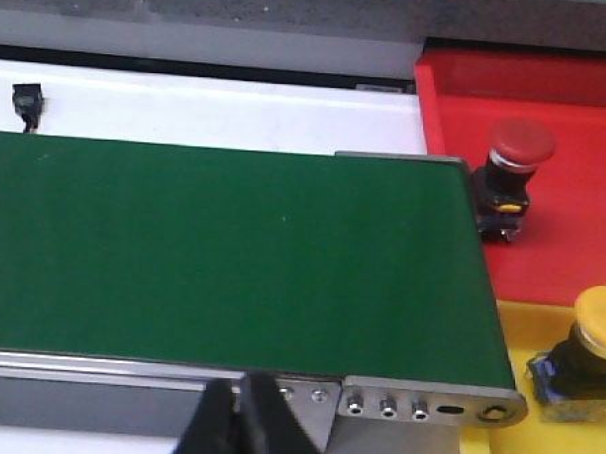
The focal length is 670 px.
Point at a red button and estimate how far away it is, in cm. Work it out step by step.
Location: (521, 141)
Edges: (491, 142), (553, 142)
Span in the image = 553 - 491 = 62 px
Physical span ≈ 3.5 cm
Depth = focal length * physical span / span in the image = 670 * 3.5 / 62 = 37.8 cm
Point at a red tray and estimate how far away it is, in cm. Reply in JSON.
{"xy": [599, 218], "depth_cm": 46.0}
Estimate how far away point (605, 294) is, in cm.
31.9
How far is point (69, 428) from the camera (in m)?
0.35
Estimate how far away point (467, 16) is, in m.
0.49
